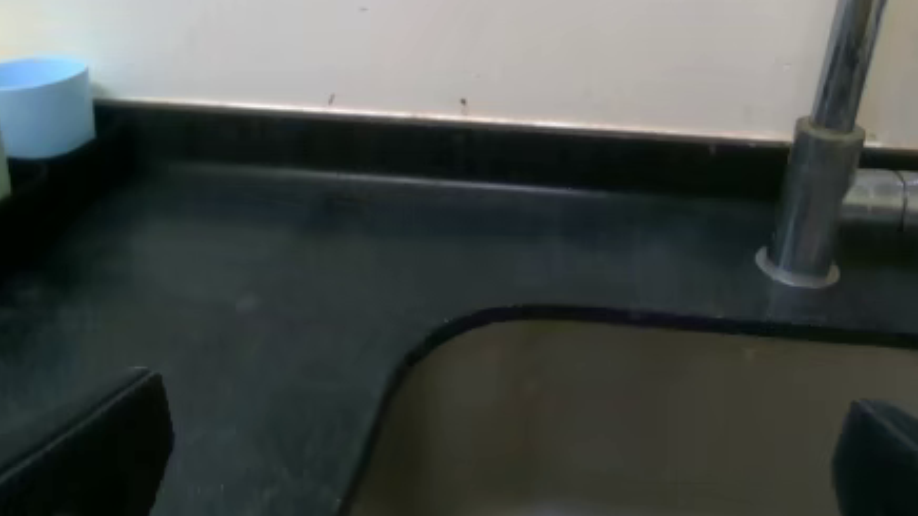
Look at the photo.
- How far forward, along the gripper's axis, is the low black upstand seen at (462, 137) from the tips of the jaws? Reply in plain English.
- Looks like 39.2 cm.
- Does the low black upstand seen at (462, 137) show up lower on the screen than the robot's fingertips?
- No.
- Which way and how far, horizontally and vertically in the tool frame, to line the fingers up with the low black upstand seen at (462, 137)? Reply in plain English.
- Move 3.7 cm left and 14.2 cm down.
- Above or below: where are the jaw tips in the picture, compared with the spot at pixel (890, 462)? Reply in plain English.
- The jaw tips appear above the spot at pixel (890, 462) in the picture.
